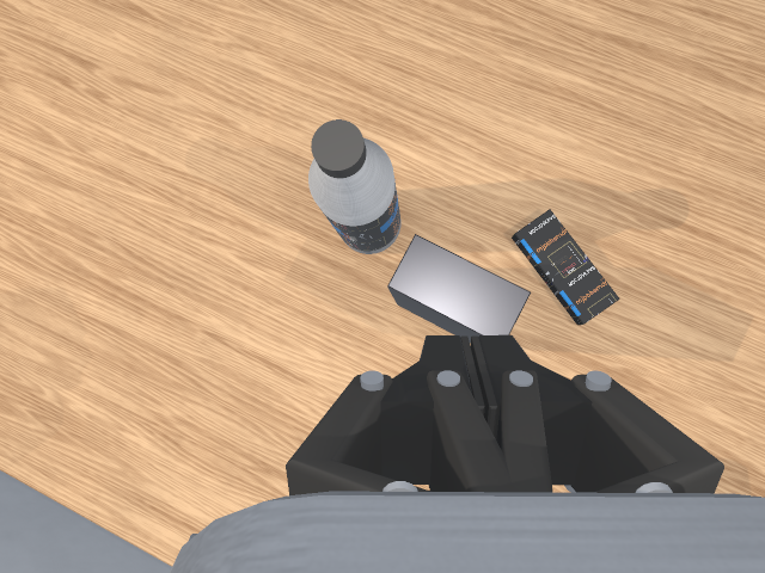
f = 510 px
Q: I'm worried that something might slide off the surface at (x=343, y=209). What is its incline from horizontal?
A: 67°
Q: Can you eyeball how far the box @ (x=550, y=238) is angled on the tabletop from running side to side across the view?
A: 55°
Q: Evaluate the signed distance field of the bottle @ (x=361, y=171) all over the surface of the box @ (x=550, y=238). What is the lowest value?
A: 3.9 in
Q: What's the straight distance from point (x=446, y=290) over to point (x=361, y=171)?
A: 3.5 in
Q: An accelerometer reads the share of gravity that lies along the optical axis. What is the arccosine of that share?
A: 8°
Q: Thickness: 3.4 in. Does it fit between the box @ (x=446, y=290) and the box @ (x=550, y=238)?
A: no
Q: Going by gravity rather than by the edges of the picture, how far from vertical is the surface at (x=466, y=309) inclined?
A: 90°
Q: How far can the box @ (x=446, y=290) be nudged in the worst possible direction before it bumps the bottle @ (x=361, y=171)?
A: 1.2 in
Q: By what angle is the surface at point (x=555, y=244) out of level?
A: 0°
